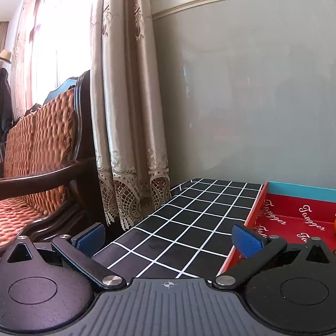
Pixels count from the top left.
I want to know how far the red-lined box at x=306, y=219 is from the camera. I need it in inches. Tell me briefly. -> Around 9.5 in.
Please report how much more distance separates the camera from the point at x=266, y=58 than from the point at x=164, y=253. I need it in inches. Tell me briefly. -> Roughly 6.1 in.
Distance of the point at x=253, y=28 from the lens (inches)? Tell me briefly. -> The point at x=253, y=28 sits about 14.4 in away.
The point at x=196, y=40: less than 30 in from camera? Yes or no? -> yes
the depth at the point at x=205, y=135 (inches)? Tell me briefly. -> About 20.5 in.
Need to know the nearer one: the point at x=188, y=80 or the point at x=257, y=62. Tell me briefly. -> the point at x=257, y=62
